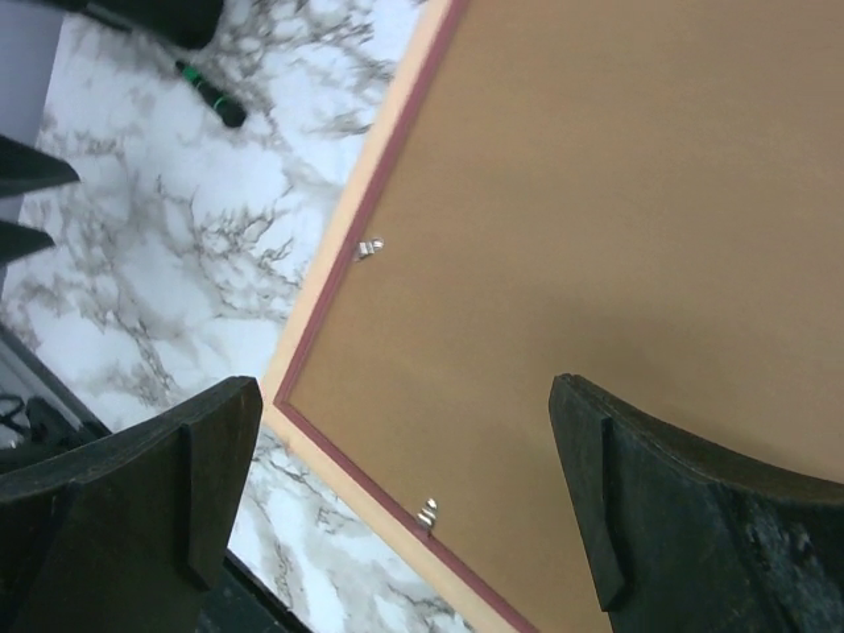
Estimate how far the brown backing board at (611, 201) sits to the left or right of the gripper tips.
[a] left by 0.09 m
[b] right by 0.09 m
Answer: b
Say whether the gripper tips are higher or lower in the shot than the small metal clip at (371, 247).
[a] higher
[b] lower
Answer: b
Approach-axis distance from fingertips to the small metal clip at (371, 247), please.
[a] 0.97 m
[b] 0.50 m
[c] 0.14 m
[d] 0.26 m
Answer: c
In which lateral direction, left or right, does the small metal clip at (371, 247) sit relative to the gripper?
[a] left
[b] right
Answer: a
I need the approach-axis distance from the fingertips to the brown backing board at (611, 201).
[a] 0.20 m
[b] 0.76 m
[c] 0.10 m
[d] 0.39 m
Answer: c
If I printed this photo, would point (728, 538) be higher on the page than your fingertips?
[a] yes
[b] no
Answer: b
